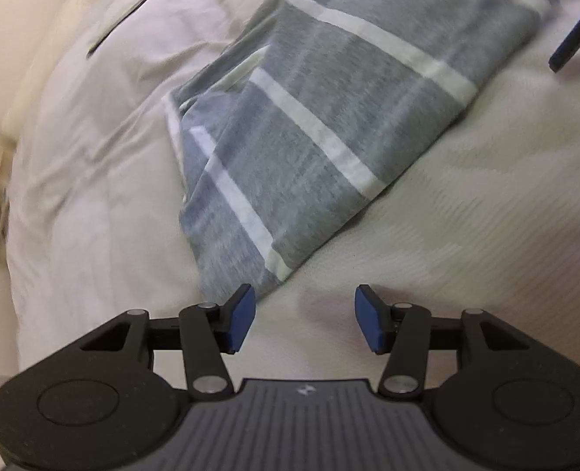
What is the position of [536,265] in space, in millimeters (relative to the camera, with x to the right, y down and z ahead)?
(86, 12, 90)

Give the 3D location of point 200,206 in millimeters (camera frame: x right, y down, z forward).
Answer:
(-63, -20, 225)

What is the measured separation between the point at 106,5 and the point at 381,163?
0.920 metres

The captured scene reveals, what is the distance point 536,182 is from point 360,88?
0.336ft

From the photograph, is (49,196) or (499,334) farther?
(49,196)

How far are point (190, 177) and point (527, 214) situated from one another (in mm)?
222

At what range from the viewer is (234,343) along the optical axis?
0.308 ft

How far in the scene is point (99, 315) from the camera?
0.963 feet

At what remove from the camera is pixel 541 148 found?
0.094 m

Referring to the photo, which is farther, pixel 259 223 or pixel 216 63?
pixel 216 63

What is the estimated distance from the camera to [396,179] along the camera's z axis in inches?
5.48

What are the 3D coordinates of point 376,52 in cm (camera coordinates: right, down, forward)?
(4.7, -9.9, 15.4)

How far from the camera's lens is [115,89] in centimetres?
38.4

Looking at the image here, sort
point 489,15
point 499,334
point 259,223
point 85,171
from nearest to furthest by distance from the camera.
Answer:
point 499,334 < point 489,15 < point 259,223 < point 85,171

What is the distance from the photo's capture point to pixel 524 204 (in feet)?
0.316

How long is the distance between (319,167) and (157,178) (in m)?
0.172

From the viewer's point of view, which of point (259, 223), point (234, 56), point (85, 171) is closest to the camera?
point (259, 223)

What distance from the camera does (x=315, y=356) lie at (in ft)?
0.474

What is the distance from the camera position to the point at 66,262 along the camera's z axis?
1.289 ft

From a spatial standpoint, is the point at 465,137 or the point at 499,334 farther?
the point at 465,137

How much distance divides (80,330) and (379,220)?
36.8 centimetres

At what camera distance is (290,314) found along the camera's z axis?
159mm

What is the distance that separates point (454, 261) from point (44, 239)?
26.06 inches
